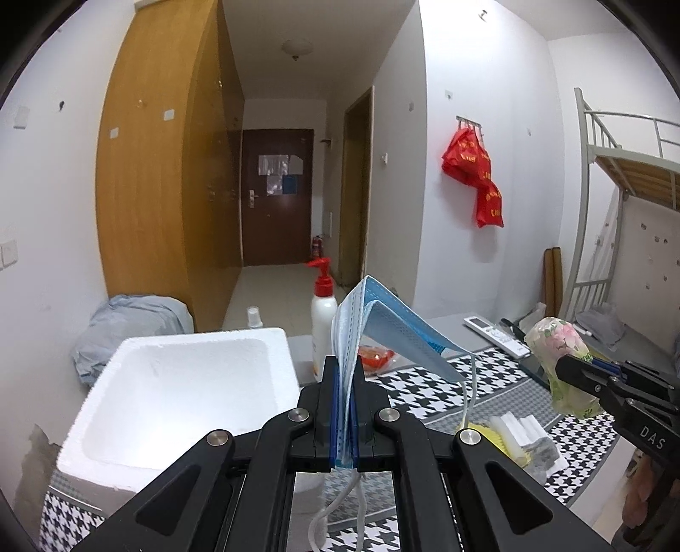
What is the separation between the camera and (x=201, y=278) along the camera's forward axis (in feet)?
4.916

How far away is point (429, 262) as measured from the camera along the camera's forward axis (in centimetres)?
143.8

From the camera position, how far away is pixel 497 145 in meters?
1.278

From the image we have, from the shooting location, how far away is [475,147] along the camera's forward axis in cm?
114.4

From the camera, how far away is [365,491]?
0.759ft

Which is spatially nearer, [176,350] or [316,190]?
[176,350]

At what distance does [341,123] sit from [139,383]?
123.75 inches

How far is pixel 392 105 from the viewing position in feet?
4.730

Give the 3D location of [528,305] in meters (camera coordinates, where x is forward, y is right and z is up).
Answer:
(1.879, 1.642, -0.082)

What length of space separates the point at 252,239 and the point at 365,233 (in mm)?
2084

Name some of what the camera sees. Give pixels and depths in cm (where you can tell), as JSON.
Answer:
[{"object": "small spray bottle", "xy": [254, 316], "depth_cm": 36.5}, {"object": "white foam box", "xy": [128, 425]}, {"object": "red wrapper", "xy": [374, 355], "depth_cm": 44.9}, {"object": "bag", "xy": [557, 344], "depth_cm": 13.4}]

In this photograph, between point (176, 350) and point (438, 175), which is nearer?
point (176, 350)

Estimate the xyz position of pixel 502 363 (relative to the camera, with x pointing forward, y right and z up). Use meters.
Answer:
(0.454, 0.329, -0.139)

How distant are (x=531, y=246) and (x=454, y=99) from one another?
126.3cm

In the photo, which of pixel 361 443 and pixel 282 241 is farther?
pixel 282 241

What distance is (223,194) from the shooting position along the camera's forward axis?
7.252 ft

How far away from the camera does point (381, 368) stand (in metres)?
0.431

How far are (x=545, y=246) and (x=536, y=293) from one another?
43.1 cm
